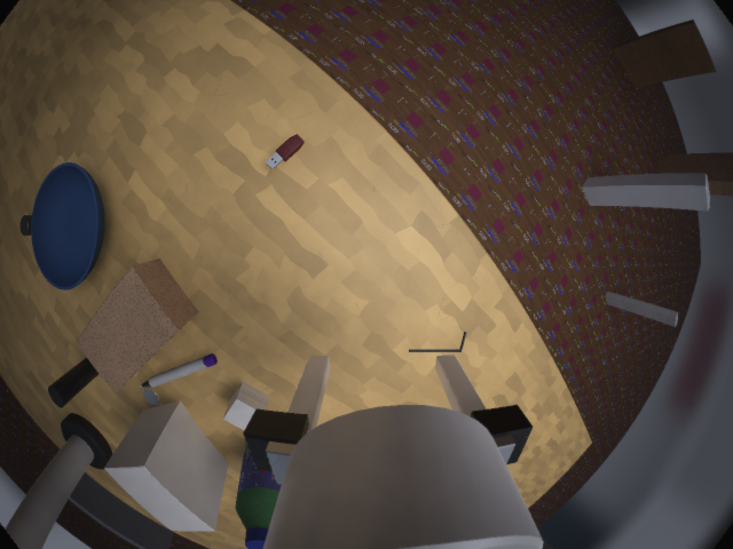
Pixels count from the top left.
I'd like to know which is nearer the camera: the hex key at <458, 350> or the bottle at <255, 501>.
The bottle.
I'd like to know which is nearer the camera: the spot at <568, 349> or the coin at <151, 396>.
The coin at <151, 396>.
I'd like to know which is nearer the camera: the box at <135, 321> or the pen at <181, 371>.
The box.
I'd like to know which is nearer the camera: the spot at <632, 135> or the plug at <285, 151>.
The plug at <285, 151>.
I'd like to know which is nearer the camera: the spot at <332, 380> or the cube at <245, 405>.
The cube at <245, 405>.
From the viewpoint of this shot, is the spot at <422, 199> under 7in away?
No.
